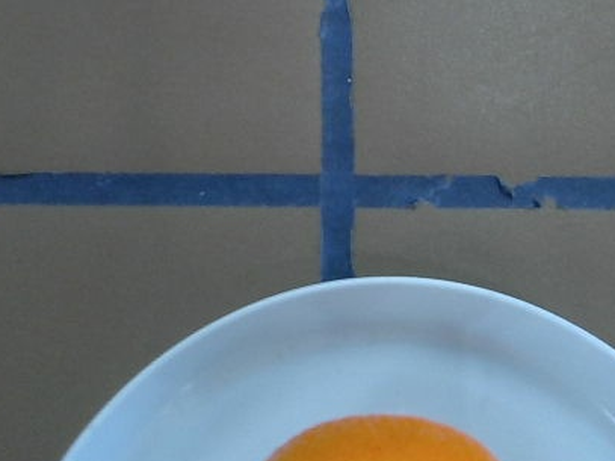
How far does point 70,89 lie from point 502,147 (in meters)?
0.130

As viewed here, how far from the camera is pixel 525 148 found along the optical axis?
0.670 ft

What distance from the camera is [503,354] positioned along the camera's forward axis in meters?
0.184

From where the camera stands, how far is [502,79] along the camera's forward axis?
0.682 ft

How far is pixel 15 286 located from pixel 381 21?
5.21 inches

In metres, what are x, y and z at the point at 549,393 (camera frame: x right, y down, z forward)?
(0.063, 0.043, 0.185)

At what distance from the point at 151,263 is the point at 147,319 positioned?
16mm

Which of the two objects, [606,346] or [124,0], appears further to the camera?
[124,0]

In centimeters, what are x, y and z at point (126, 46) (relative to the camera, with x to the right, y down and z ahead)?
(-5.6, -5.6, 21.2)

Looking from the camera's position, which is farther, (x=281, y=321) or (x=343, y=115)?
(x=343, y=115)

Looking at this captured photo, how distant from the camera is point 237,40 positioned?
211 millimetres

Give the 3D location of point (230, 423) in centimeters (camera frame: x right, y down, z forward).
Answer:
(-2.0, 5.0, 18.7)

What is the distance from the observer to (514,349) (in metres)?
0.183

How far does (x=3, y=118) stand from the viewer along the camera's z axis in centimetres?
20.8

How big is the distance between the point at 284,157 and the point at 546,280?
0.083 metres

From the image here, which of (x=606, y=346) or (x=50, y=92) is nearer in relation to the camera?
(x=606, y=346)

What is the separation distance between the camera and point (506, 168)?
20.3cm

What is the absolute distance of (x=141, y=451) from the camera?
0.183m

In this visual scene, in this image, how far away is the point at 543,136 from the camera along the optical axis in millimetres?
205

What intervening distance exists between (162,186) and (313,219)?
4.5 centimetres

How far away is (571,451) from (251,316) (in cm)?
9.0
